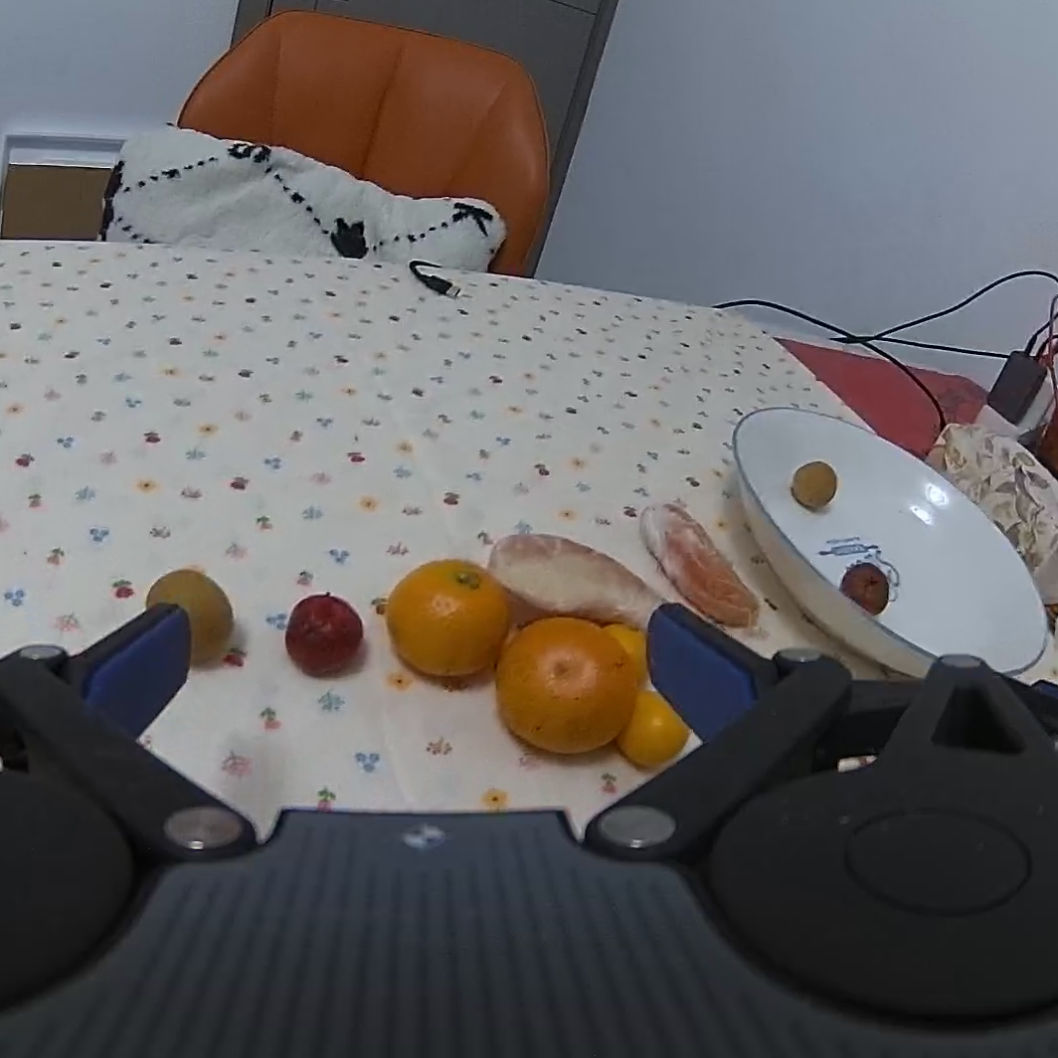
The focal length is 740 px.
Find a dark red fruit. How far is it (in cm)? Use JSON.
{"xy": [320, 630], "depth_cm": 21.3}
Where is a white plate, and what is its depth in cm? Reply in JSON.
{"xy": [962, 586], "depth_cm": 32.3}
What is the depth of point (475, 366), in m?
0.418
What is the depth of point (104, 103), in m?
1.396
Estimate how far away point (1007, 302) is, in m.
0.745
